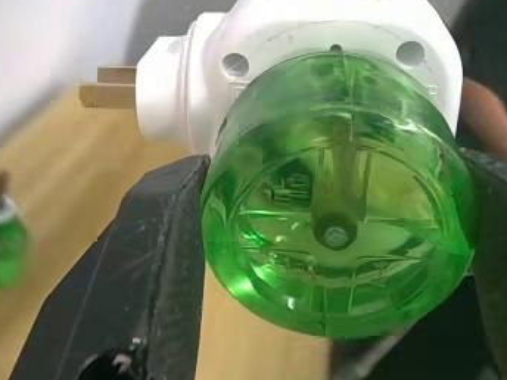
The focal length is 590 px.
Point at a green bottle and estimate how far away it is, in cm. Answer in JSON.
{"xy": [339, 211], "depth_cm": 8.7}
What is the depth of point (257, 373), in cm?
36.2
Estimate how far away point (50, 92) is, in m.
0.548
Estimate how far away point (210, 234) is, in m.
0.091
